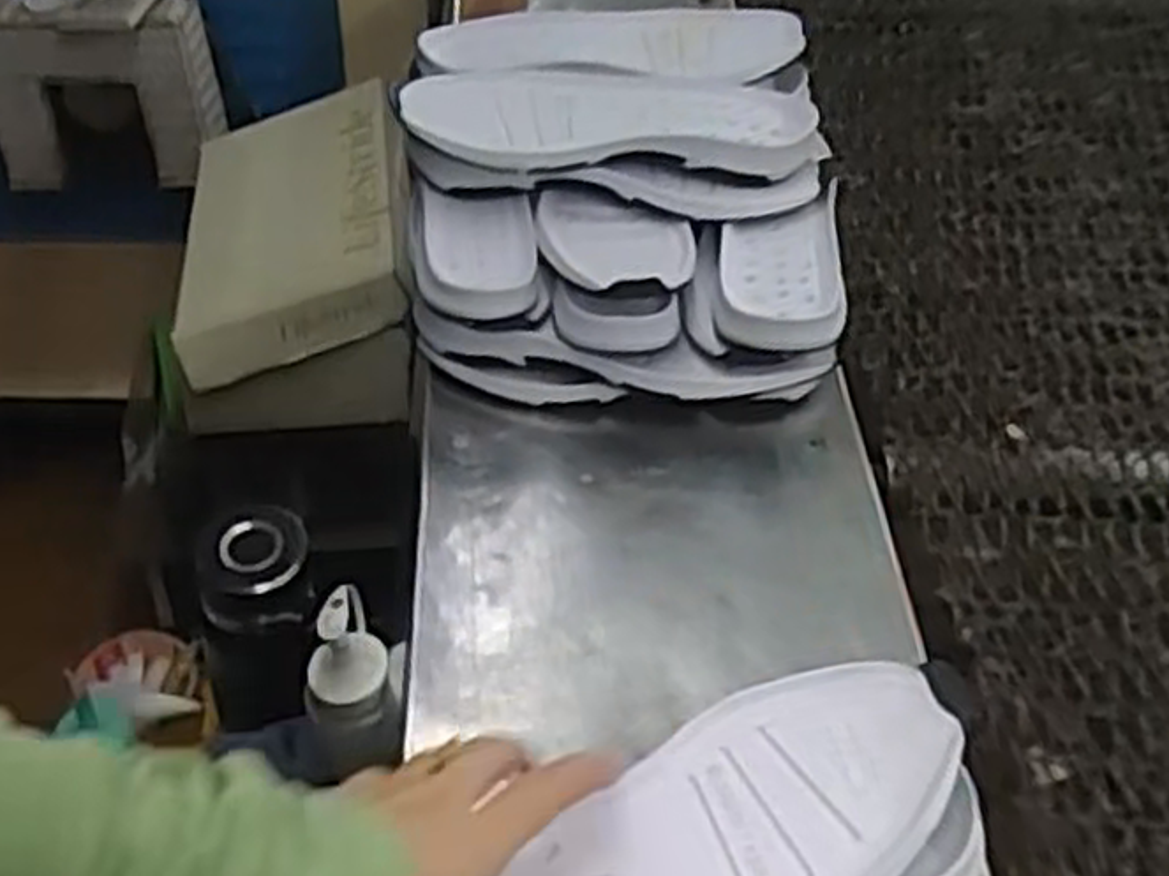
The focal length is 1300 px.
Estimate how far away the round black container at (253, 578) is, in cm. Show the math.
Opposite edges: (253, 505), (253, 635)
Physical size ≈ 8.2 cm
Size in the image = 635 − 505 = 130 px
Depth = focal length × physical size ÷ size in the image = 1300 × 8.2 ÷ 130 = 82.0 cm
